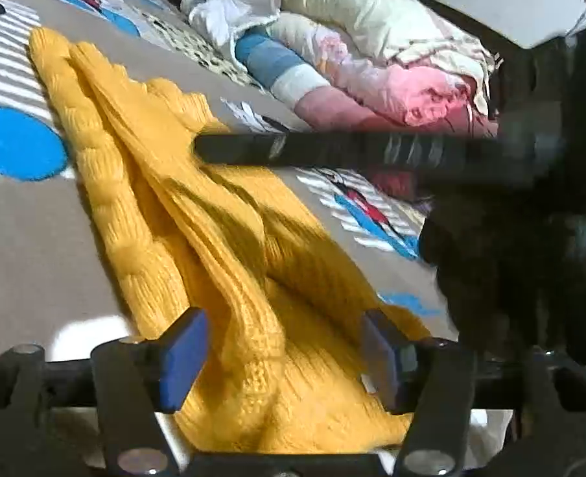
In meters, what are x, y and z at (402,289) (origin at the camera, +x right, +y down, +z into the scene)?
(0.112, 0.052, 0.483)

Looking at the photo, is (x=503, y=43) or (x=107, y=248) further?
(x=503, y=43)

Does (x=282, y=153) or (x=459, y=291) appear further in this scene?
(x=459, y=291)

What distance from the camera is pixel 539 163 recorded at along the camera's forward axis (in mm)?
171

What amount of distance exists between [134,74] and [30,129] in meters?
0.278

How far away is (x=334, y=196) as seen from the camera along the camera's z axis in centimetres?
62.1

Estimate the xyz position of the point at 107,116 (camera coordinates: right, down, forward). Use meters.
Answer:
(-0.113, -0.073, 0.271)

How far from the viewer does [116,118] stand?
0.265 m

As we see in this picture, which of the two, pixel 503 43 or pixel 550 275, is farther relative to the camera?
pixel 503 43

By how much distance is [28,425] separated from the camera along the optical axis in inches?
2.55

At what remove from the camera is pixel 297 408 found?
196mm

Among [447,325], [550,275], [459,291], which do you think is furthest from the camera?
[447,325]

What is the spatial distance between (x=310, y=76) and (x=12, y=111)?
2.677 ft

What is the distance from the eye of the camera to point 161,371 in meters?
0.102

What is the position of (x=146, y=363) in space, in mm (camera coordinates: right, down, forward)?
(-33, 29, 104)

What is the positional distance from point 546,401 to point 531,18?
1646 millimetres

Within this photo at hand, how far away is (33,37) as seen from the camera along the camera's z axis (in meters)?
0.336

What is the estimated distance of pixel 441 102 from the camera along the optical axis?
96.6cm

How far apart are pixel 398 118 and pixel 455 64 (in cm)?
24.5

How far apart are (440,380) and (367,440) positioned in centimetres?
14.2

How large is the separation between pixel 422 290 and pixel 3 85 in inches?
17.93

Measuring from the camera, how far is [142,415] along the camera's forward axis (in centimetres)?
7.3

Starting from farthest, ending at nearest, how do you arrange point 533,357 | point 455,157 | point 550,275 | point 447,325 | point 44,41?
point 447,325
point 44,41
point 550,275
point 455,157
point 533,357
